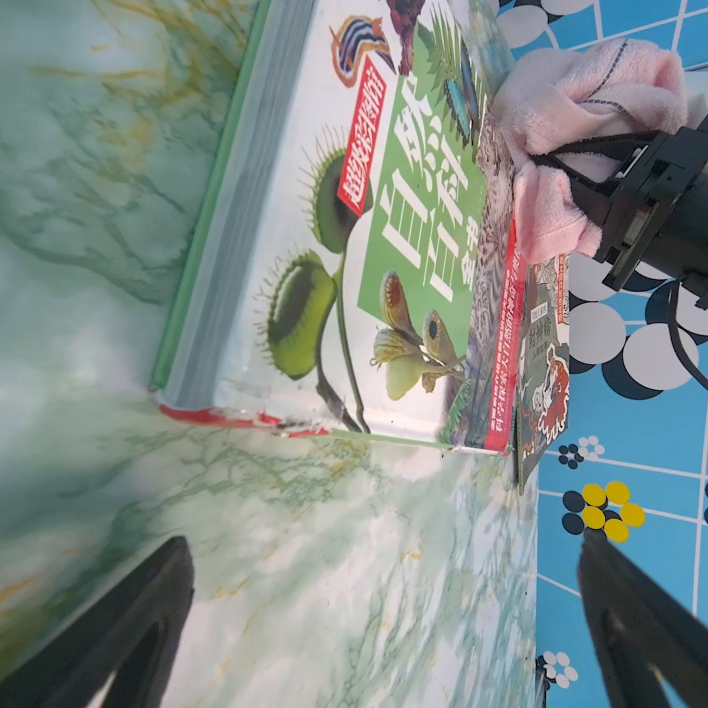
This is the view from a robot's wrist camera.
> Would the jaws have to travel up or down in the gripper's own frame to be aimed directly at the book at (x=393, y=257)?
up
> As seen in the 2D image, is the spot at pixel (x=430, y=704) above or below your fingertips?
below
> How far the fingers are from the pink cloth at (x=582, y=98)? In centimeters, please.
28.5
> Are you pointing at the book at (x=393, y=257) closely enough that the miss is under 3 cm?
no
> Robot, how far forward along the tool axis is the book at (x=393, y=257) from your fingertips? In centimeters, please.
7.0
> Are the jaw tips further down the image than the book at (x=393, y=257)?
yes
